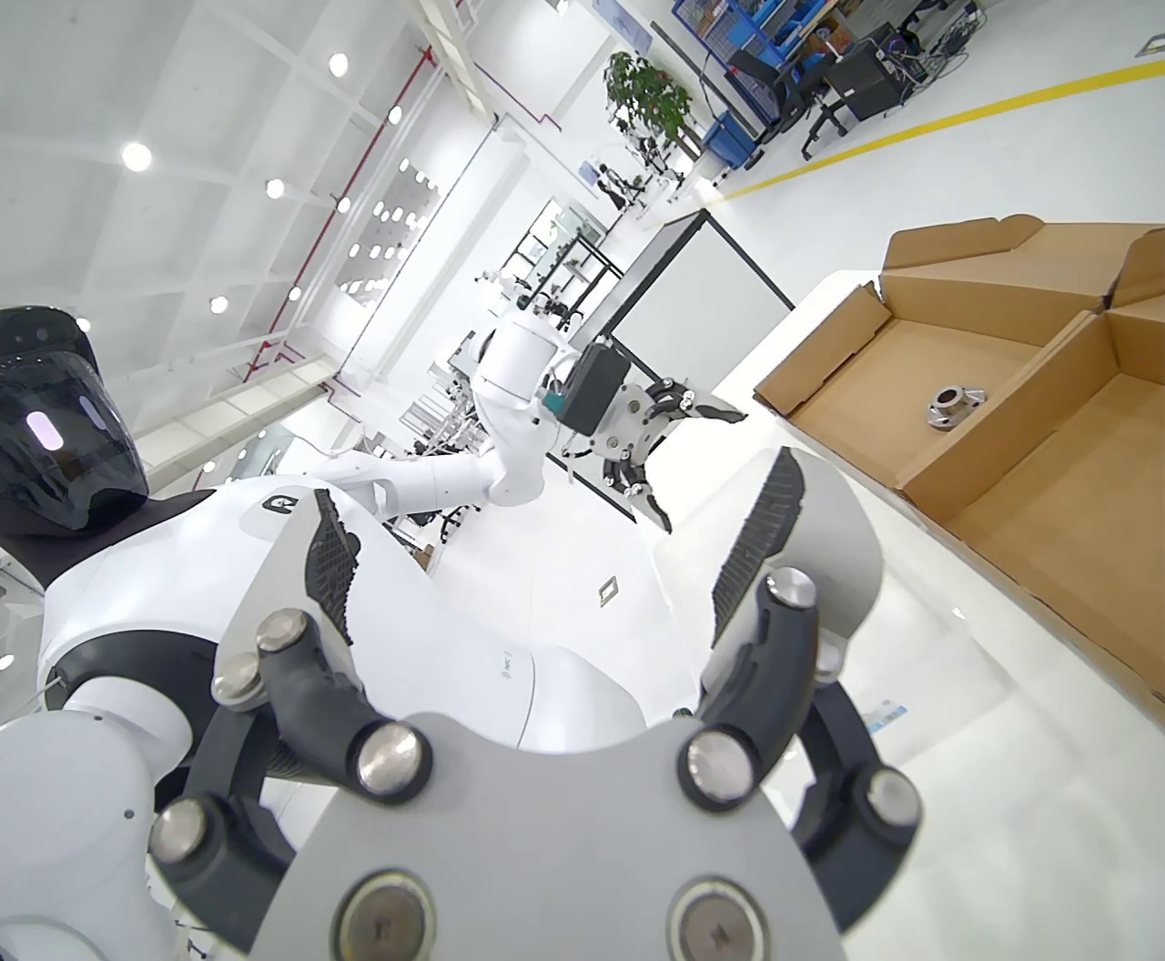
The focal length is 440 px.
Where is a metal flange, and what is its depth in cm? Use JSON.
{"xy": [955, 401], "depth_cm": 42.8}
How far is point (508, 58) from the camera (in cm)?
497.5
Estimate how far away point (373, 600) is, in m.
0.443
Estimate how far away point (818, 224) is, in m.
2.572
